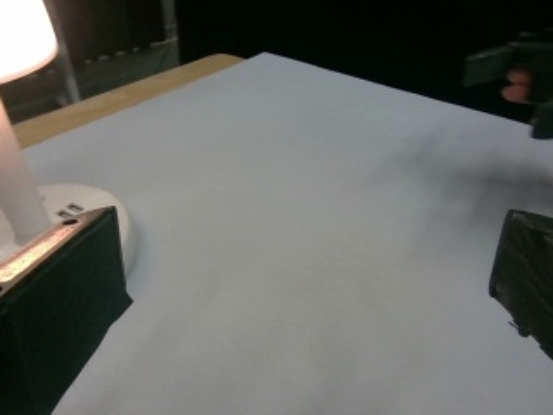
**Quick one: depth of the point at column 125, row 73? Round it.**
188 cm

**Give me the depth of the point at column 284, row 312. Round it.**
24 cm

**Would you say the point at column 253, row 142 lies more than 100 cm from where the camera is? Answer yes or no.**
no

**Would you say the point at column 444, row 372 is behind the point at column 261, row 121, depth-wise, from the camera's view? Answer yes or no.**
no

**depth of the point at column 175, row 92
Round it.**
49 cm

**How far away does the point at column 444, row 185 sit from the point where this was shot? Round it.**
37 cm

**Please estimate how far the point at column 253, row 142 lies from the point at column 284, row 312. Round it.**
22 cm

